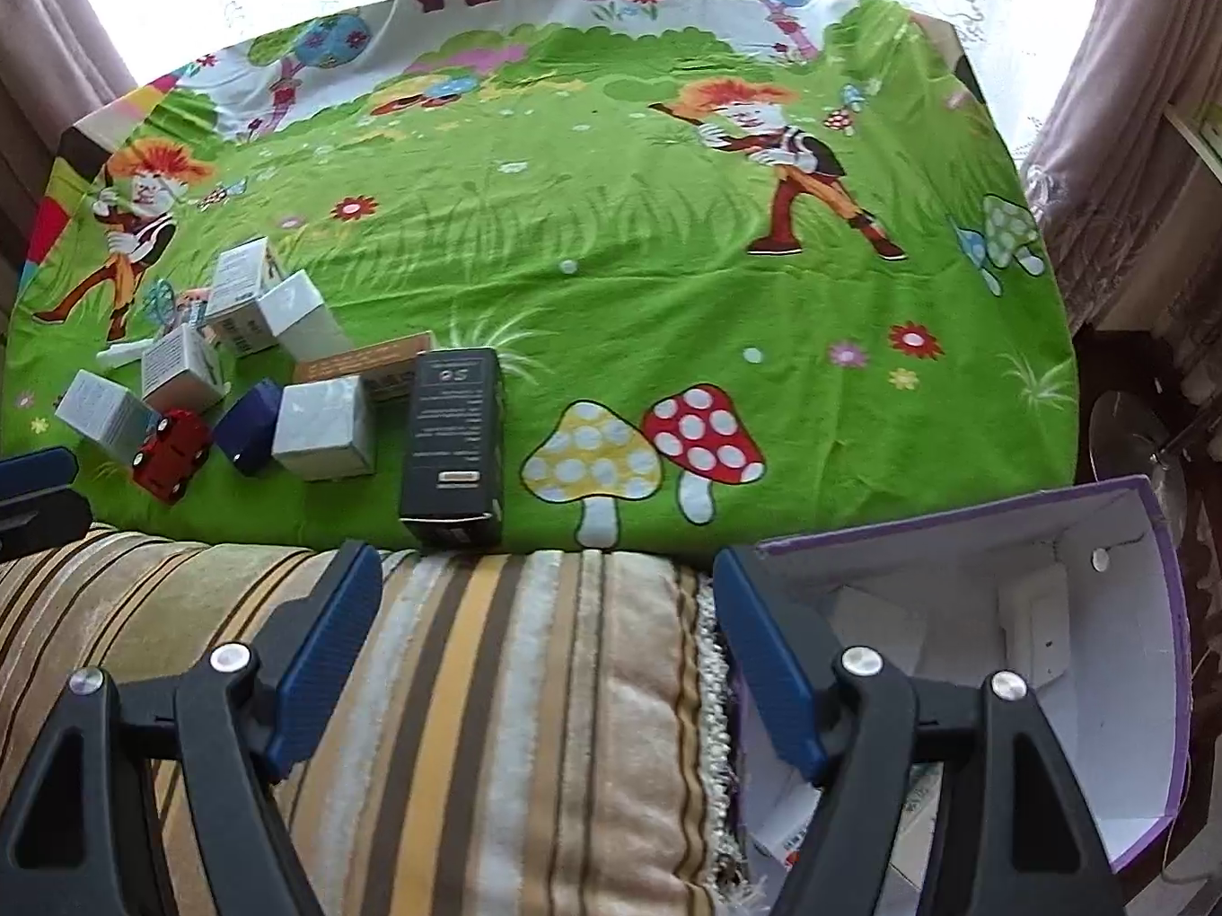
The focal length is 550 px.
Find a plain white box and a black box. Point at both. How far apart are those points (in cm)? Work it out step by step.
Plain white box: at (323, 427), depth ≈ 25.0 cm
Black box: at (452, 483), depth ≈ 22.1 cm
Gap across the image ≈ 7.2 cm
Depth gap = 25.0 - 22.1 = 2.9 cm
Straight-line distance = sqrt(gap across the image^2 + depth gap^2) = sqrt(7.2^2 + 2.9^2) = 7.8 cm
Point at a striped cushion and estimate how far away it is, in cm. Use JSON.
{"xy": [497, 812], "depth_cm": 12.0}
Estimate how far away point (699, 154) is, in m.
0.383
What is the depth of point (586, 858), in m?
0.113
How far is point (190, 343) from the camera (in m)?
0.286
